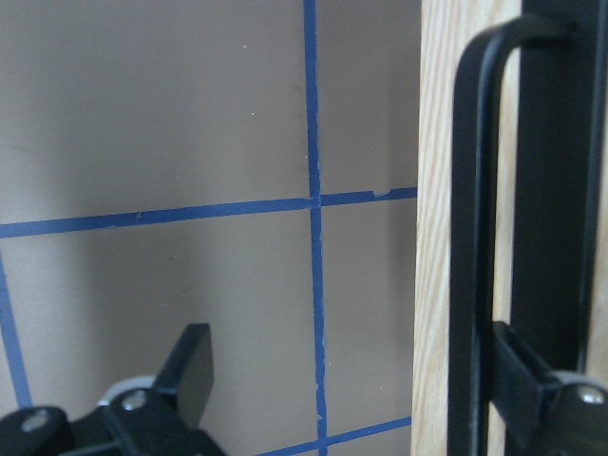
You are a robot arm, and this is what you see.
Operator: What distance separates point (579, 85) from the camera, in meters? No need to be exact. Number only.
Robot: 0.12
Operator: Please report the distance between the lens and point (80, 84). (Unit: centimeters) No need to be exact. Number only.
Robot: 30
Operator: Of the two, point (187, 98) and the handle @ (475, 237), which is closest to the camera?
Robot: handle @ (475, 237)
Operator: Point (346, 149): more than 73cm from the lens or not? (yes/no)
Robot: no
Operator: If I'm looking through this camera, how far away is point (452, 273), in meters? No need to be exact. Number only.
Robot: 0.13
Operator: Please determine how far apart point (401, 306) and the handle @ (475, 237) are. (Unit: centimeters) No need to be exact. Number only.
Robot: 30
